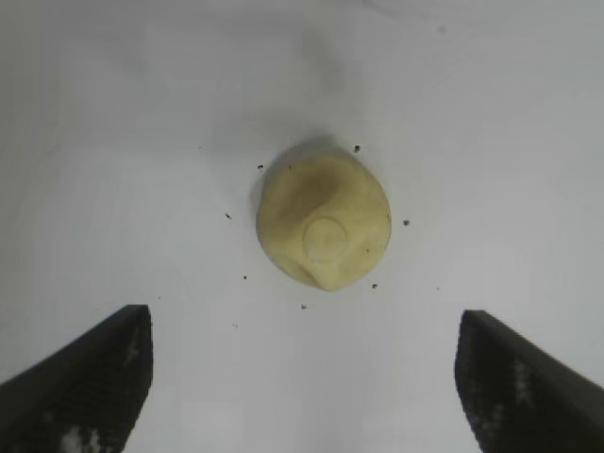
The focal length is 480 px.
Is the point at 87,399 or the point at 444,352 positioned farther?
the point at 444,352

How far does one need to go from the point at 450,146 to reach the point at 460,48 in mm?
45

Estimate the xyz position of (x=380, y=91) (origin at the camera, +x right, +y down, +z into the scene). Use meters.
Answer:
(0.036, -0.059, 0.228)

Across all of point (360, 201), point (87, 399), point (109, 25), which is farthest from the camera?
point (109, 25)

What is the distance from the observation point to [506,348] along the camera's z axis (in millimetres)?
98

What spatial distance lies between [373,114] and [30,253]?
0.186 metres

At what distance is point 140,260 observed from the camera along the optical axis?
0.811 ft

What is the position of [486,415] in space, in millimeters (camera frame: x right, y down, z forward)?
(39, 43, 106)

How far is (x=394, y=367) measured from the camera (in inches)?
9.86

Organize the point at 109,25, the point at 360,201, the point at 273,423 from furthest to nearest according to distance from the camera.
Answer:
1. the point at 273,423
2. the point at 109,25
3. the point at 360,201

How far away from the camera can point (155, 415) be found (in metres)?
0.260

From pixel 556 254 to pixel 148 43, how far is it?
22.0 cm

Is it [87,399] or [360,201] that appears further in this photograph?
[360,201]

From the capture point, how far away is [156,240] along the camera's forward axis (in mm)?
245

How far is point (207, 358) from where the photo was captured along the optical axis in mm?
254

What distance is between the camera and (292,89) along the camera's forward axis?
230 mm

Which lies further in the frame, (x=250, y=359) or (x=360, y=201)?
(x=250, y=359)

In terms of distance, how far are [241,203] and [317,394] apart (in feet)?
0.354

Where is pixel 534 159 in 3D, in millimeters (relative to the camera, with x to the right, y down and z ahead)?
(108, -26, 230)

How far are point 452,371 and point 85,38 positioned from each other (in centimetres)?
24.4

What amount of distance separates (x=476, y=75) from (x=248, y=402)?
19.9 centimetres

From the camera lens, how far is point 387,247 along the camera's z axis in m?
0.240

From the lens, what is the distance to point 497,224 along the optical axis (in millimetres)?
236
